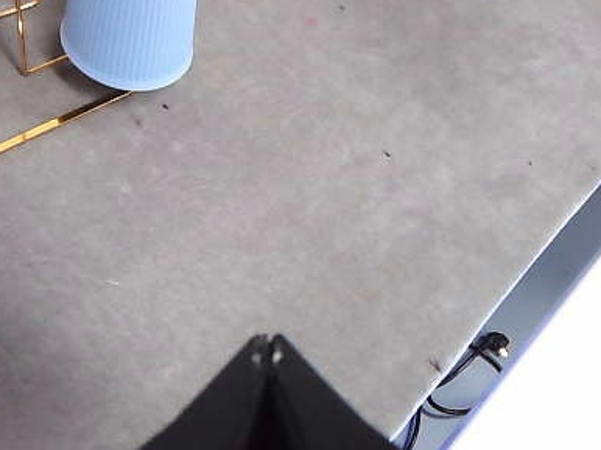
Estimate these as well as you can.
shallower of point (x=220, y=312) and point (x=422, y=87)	point (x=220, y=312)
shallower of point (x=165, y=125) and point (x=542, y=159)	point (x=165, y=125)
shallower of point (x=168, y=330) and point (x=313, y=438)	point (x=313, y=438)
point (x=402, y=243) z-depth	488 mm
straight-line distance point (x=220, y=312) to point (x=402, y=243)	141 mm
